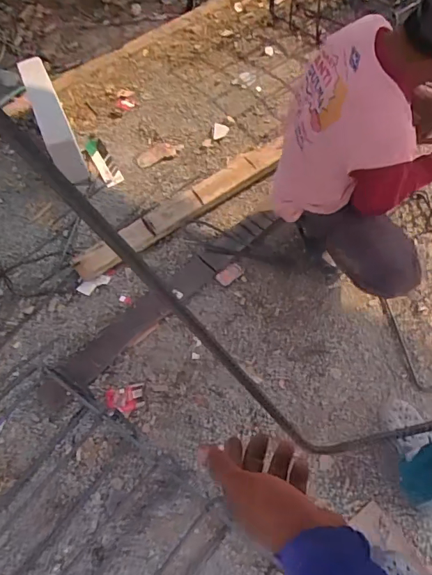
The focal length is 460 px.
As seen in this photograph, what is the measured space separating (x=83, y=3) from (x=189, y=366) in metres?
2.11

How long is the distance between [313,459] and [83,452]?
62.7 cm

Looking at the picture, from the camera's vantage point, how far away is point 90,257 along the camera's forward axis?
1580mm

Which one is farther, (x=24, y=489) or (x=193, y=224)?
(x=193, y=224)

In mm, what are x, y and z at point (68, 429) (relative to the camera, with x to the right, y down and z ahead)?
(-421, 407, 1319)

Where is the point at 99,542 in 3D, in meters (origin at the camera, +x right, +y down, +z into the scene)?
(-0.293, 0.646, 1.168)

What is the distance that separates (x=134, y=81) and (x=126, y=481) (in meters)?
1.66

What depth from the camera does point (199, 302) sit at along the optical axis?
150.9 centimetres

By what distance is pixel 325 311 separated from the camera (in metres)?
1.46

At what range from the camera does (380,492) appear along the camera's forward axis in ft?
3.77

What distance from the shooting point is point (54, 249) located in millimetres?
1635

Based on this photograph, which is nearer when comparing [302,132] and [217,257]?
[302,132]

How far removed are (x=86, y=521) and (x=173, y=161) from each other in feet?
4.13

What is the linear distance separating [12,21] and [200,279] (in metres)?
1.90

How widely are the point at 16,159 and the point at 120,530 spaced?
1.42 m

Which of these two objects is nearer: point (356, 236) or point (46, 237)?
point (356, 236)

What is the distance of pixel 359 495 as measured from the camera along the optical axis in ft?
3.78

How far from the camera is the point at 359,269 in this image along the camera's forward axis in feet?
4.09

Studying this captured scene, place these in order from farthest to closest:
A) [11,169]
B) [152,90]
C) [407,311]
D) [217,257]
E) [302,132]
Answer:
[152,90] > [11,169] > [217,257] > [407,311] > [302,132]

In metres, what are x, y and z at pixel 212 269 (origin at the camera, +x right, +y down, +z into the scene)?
(-0.013, -0.060, 1.551)

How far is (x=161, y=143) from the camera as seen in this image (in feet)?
6.01

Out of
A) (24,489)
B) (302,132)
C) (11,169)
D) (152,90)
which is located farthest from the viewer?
(152,90)

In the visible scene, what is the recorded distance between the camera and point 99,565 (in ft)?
3.75
